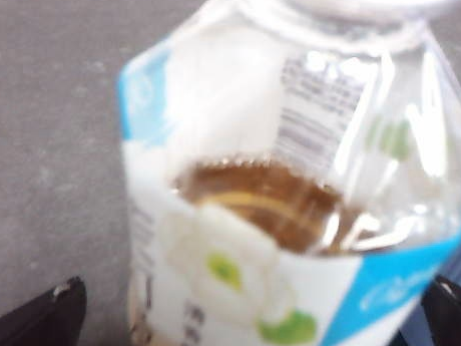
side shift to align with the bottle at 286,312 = 0.3 cm to the right
